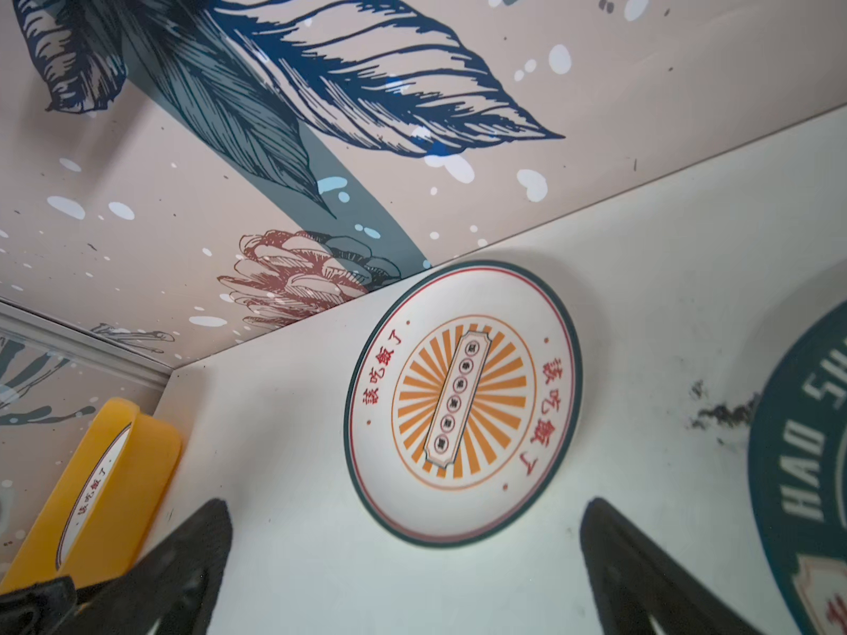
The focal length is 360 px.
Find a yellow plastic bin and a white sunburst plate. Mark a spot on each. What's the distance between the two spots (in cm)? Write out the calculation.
Yellow plastic bin: at (85, 538), depth ≈ 38.8 cm
White sunburst plate: at (466, 382), depth ≈ 24.1 cm
Offset across the image ≈ 43.4 cm
Depth offset = 38.8 − 24.1 = 14.7 cm
Straight-line distance = √(offset across the image² + depth offset²) = √(43.4² + 14.7²) = 45.8 cm
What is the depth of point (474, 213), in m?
0.293
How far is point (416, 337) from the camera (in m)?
0.289
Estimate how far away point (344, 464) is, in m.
0.286
